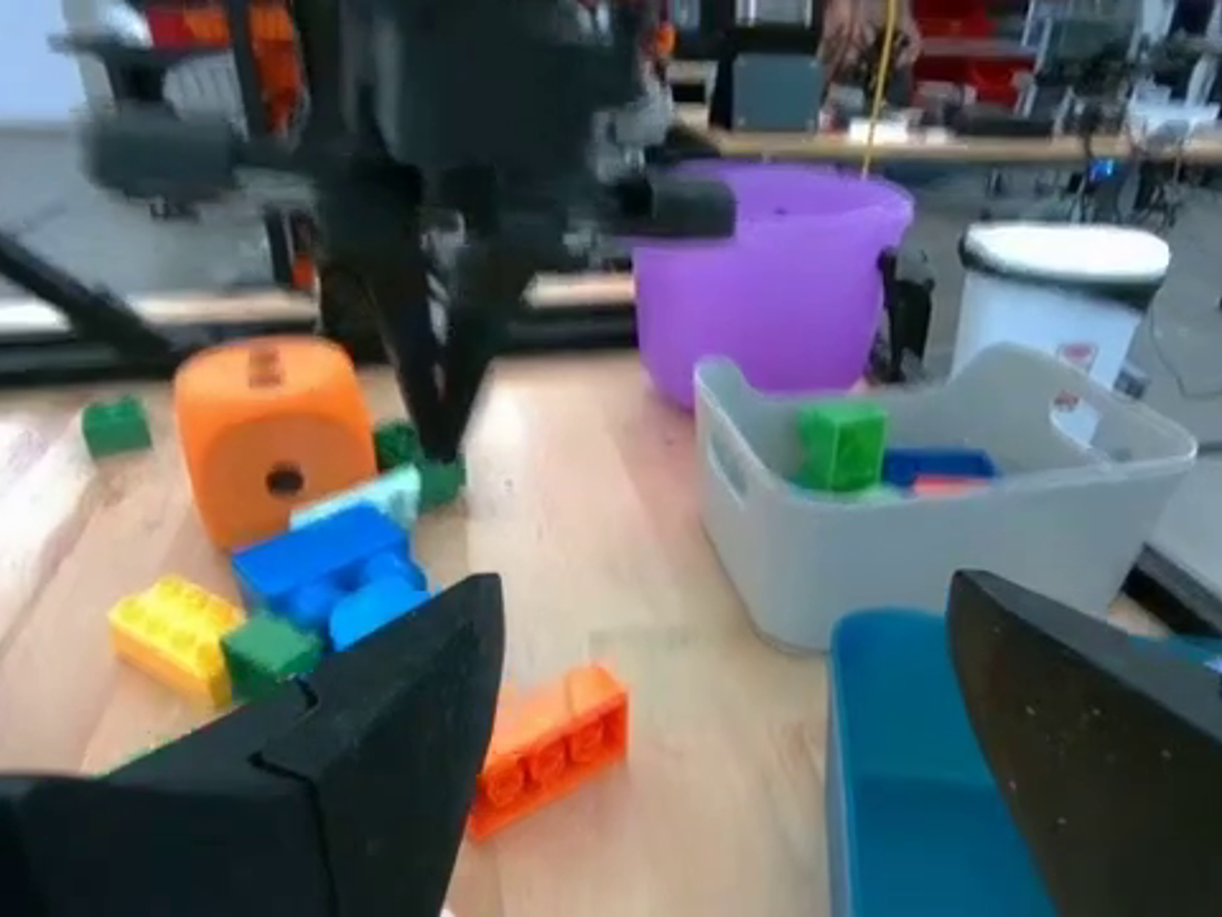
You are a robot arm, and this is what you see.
Question: Is it false that the orange dotted die seen at 273,421 sits right of the photo's centre?
Answer: Yes.

Question: Compared with panning left, does panning the camera right carry less or more chance of the small green brick seen at 115,419 blocking the middle of the view?
Answer: Less.

Question: Which way should I slide the crop box to centre the small green brick seen at 115,419, right or left?
Answer: Left.

